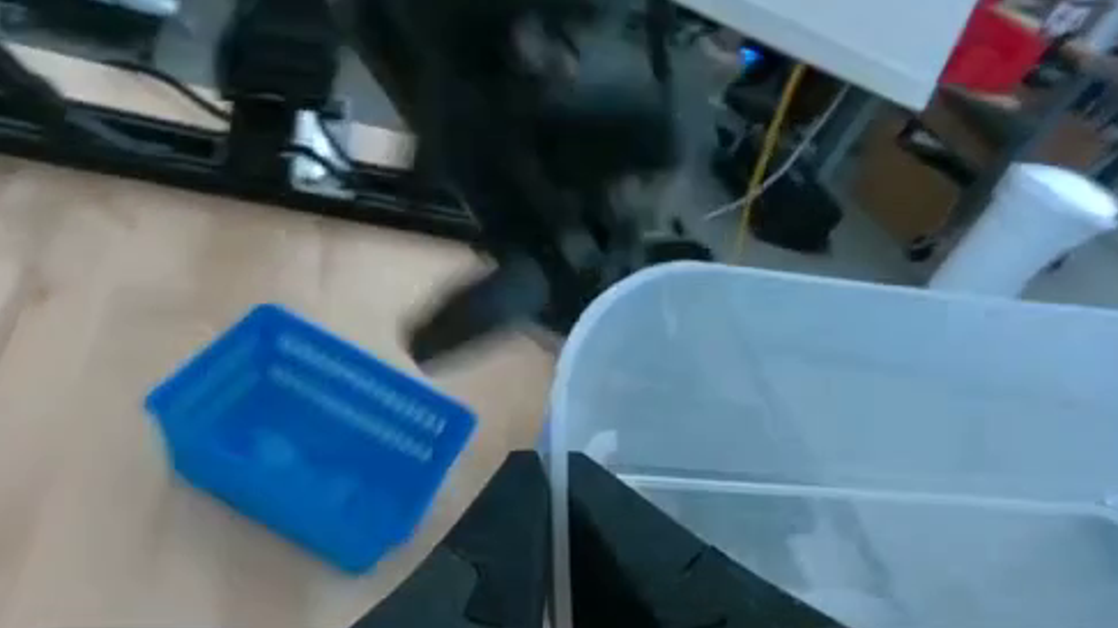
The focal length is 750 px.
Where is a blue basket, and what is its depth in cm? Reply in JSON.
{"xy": [309, 433], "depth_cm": 46.5}
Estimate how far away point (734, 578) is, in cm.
6.6
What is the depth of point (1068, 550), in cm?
18.5
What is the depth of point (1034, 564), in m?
0.183
